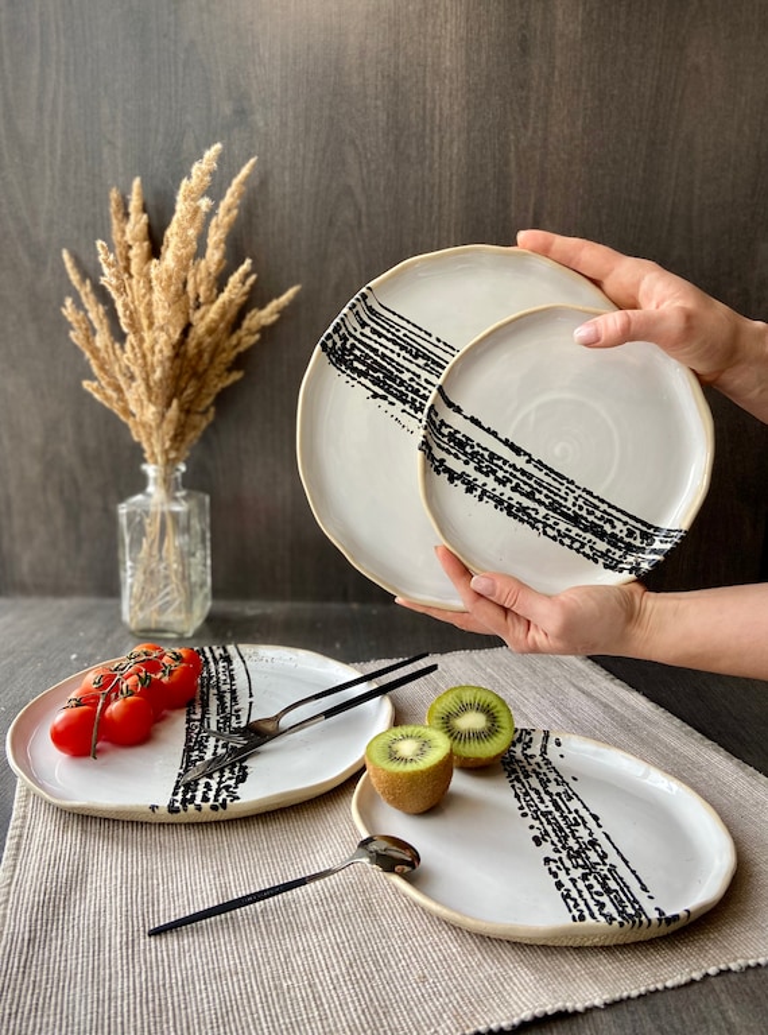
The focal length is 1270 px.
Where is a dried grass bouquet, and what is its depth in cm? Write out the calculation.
Location: (169, 379)
Edge pixels: (156, 630), (217, 144)
Apparent span = sqrt((217 - 156)^2 + (630 - 144)^2) = 490 px
Physical span ≈ 44.0 cm
Depth = focal length * physical span / apparent span = 1270 * 44.0 / 490 = 114.0 cm
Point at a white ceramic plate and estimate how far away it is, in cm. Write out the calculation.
Location: (187, 743)
Edge pixels: (18, 775), (390, 710)
Apparent span = sqrt((390 - 18)^2 + (775 - 710)^2) = 378 px
Physical span ≈ 26.1 cm
Depth = focal length * physical span / apparent span = 1270 * 26.1 / 378 = 87.7 cm
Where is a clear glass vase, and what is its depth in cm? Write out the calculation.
Location: (165, 555)
Edge pixels: (165, 468), (165, 635)
Apparent span = 635 - 468 = 167 px
Physical span ≈ 15.4 cm
Depth = focal length * physical span / apparent span = 1270 * 15.4 / 167 = 117.1 cm
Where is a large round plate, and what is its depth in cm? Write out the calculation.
Location: (562, 845)
Edge pixels: (357, 826), (734, 856)
Apparent span = sqrt((734 - 357)^2 + (856 - 826)^2) = 378 px
Physical span ≈ 23.5 cm
Depth = focal length * physical span / apparent span = 1270 * 23.5 / 378 = 79.0 cm
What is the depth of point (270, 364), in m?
1.206
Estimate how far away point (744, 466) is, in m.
1.218
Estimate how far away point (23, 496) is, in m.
1.250
